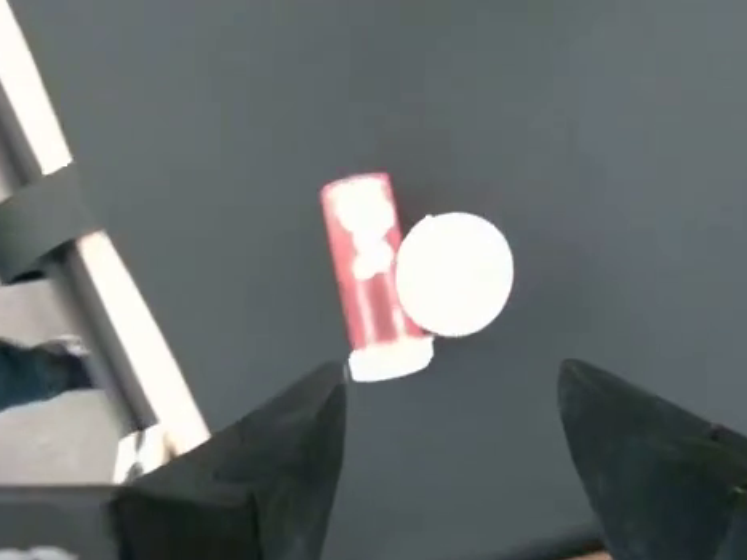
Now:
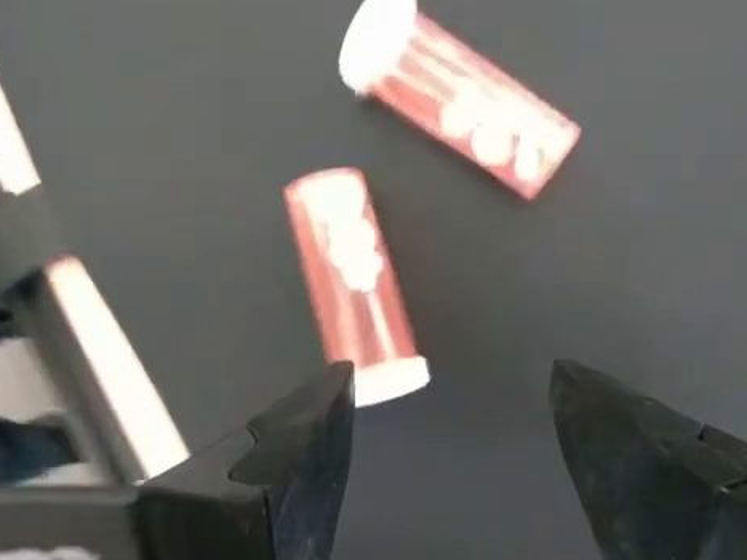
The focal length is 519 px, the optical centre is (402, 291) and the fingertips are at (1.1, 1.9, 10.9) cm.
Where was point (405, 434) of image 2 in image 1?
[409, 405]
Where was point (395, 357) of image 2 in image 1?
[406, 337]
